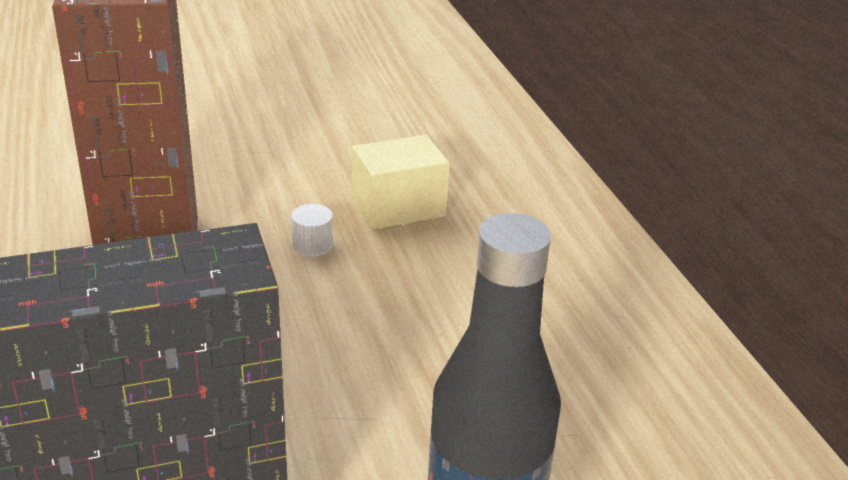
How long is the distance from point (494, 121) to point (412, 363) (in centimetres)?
36.4

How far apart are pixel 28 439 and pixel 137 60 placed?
0.992ft

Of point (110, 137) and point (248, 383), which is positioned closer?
point (248, 383)

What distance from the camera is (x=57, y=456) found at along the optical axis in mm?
480

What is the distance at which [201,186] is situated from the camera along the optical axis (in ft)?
2.907

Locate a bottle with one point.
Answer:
[499,366]

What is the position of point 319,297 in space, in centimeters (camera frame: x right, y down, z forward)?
(-7.7, 4.2, 76.6)

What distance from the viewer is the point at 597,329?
74.9 cm

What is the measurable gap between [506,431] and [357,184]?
42.5cm

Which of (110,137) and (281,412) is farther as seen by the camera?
(110,137)

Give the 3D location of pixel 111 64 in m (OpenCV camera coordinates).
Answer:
(-0.207, -0.116, 0.686)

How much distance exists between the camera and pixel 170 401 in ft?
1.582

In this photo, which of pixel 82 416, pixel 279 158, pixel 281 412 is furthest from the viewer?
pixel 279 158

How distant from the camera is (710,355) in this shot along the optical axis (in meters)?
0.730

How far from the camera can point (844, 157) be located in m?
2.352

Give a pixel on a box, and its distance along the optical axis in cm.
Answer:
[128,115], 70.9 cm

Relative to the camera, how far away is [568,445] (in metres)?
0.653

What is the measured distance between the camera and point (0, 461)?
471 mm

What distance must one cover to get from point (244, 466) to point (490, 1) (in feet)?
8.729
